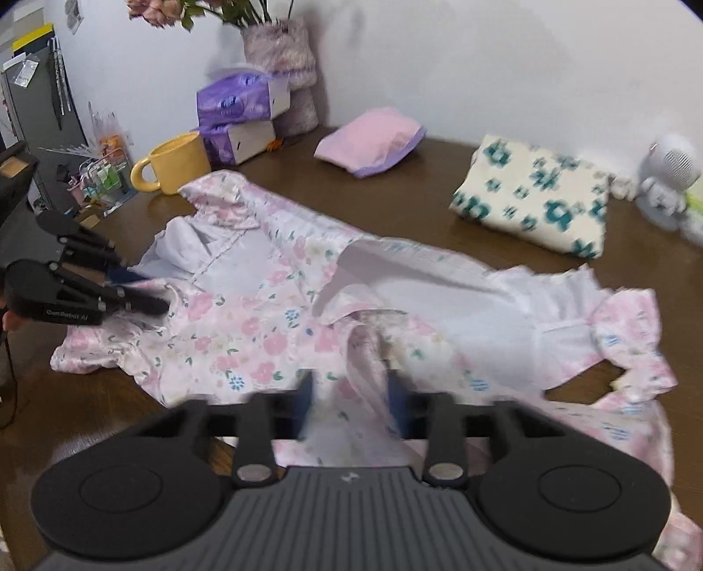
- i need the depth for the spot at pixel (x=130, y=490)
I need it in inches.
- I'd say 1.6 inches.
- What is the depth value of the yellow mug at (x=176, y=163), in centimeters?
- Estimated at 42.8 centimeters.
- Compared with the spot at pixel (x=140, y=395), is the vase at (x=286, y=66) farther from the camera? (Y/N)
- Y
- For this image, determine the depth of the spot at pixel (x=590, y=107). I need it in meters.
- About 0.324 meters.
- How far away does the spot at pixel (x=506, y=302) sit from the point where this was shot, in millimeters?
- Estimated at 213 millimeters.
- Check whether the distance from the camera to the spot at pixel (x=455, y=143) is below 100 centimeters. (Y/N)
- Y
